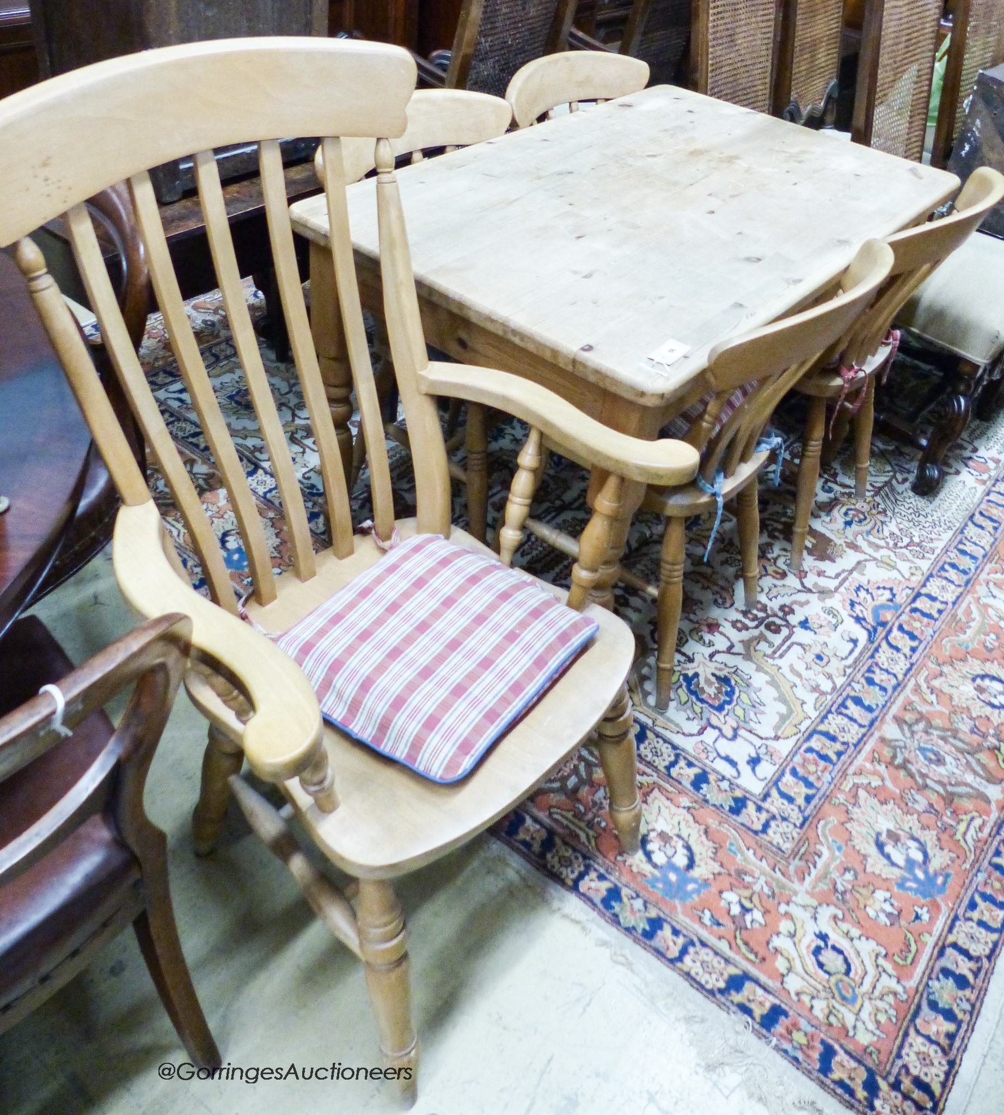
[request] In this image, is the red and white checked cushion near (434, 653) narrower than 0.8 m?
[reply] yes
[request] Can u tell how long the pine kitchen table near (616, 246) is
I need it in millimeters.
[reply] 1238 mm
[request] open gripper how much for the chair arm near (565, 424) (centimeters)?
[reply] 6.1 cm
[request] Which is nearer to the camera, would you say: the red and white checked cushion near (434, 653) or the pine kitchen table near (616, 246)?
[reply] the red and white checked cushion
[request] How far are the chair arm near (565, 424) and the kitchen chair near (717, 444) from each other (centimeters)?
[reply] 48.2 cm
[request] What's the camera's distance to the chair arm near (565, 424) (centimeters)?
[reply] 180.4 cm
